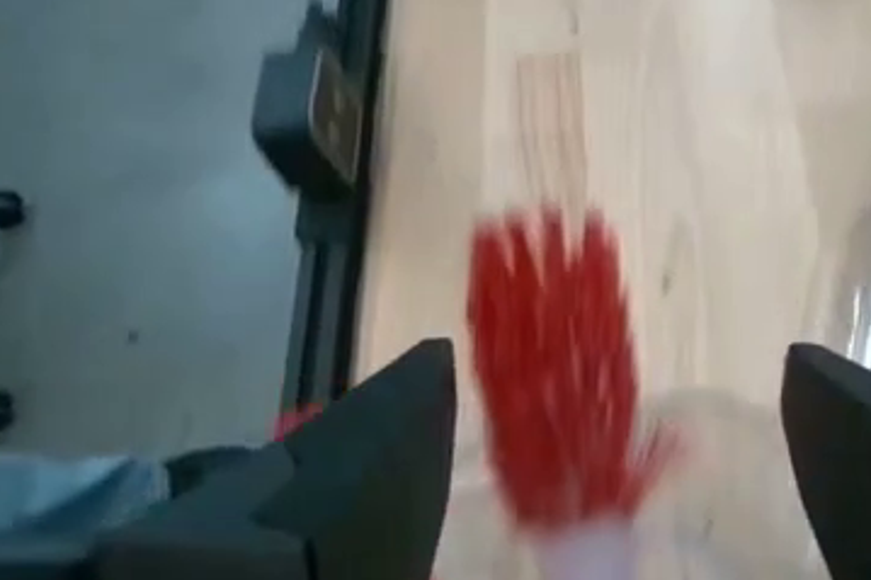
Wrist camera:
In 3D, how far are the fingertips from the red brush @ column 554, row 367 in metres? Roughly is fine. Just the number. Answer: 0.03
